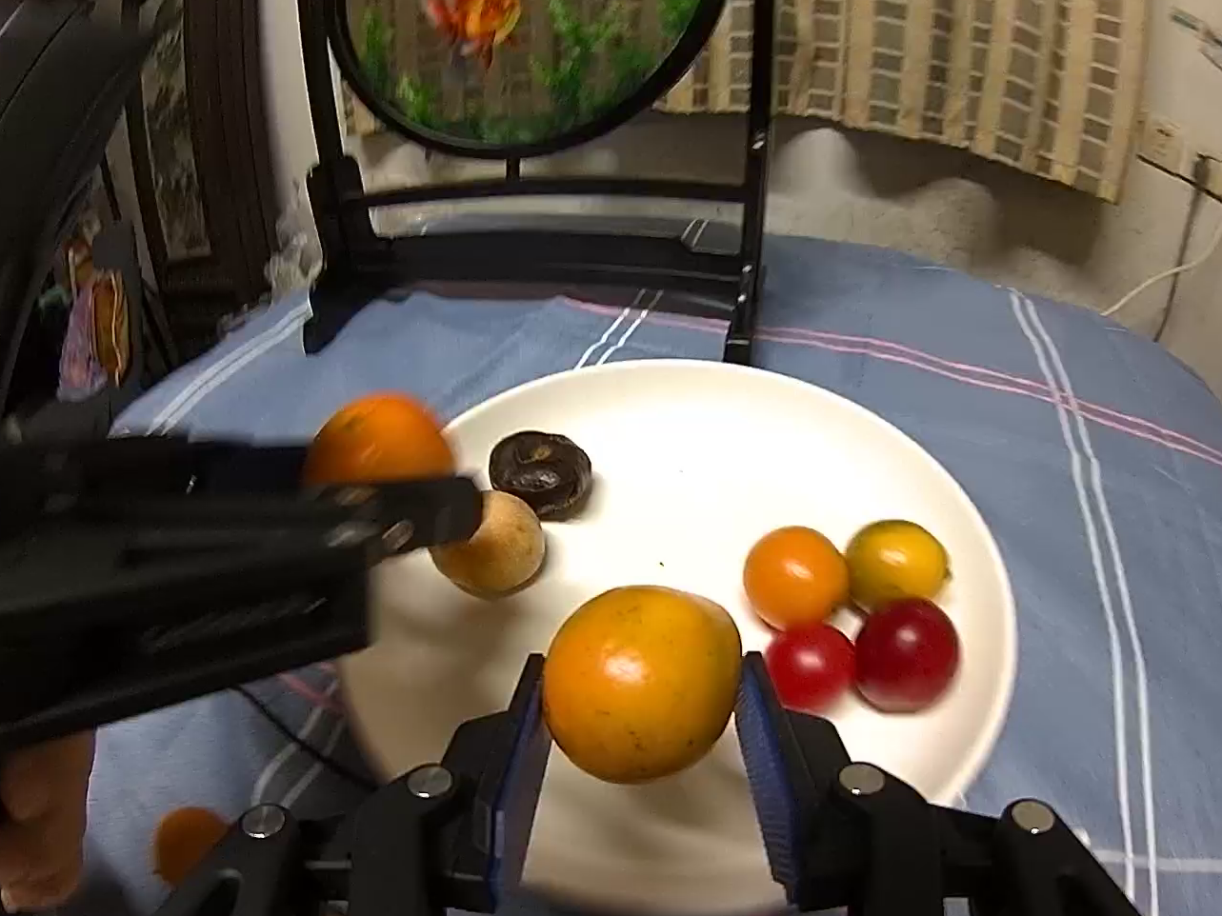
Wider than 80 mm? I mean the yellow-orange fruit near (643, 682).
Nope

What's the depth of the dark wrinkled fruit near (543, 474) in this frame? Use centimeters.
It's roughly 24.7 cm from the lens.

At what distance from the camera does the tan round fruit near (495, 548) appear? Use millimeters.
214 mm.

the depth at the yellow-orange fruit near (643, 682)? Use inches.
3.7 in, roughly.

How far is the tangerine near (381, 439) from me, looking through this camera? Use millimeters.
Looks like 138 mm.

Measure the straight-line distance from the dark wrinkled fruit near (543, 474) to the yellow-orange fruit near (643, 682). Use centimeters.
Estimated: 16.6 cm.

